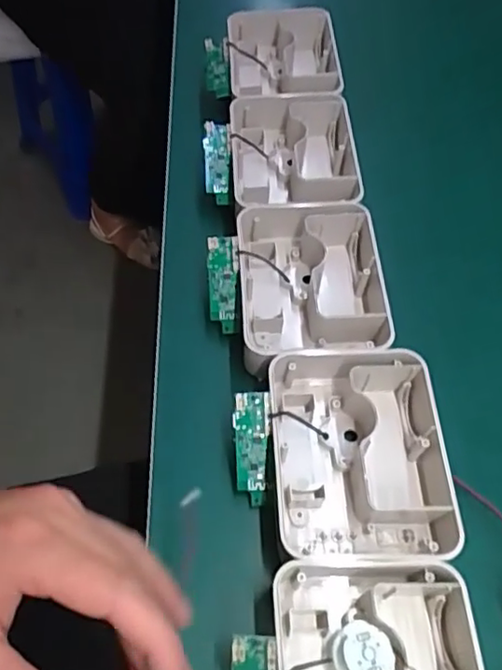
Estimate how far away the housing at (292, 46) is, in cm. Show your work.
Endpoints: (228, 56), (338, 56)
Physical span ≈ 10.6 cm
Apparent span = 338 - 228 = 110 px
Focal length ≈ 580 px
Depth = focal length · physical span / apparent span = 580 · 10.6 / 110 = 55.9 cm
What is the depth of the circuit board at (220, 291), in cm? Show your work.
Endpoints: (221, 236), (223, 334)
Physical span ≈ 7.2 cm
Apparent span = √((223 - 221)² + (334 - 236)²) = 98 px
Depth = focal length · physical span / apparent span = 580 · 7.2 / 98 = 42.6 cm
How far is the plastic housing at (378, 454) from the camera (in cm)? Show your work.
Endpoints: (369, 350), (370, 558)
Physical span ≈ 12.8 cm
Apparent span = √((370 - 369)² + (558 - 350)²) = 208 px
Depth = focal length · physical span / apparent span = 580 · 12.8 / 208 = 35.7 cm
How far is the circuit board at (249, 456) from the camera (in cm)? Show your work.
Endpoints: (251, 391), (251, 507)
Physical span ≈ 7.2 cm
Apparent span = 507 - 391 = 116 px
Depth = focal length · physical span / apparent span = 580 · 7.2 / 116 = 36.0 cm
